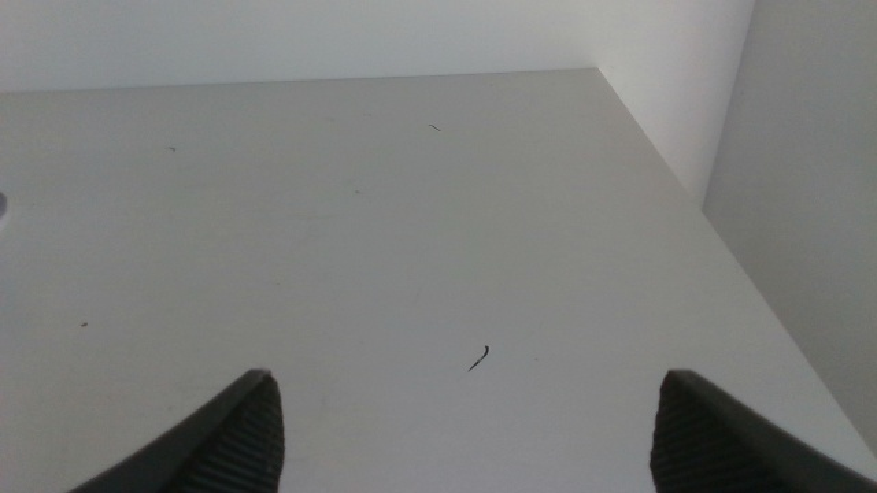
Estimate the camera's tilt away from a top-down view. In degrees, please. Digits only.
54
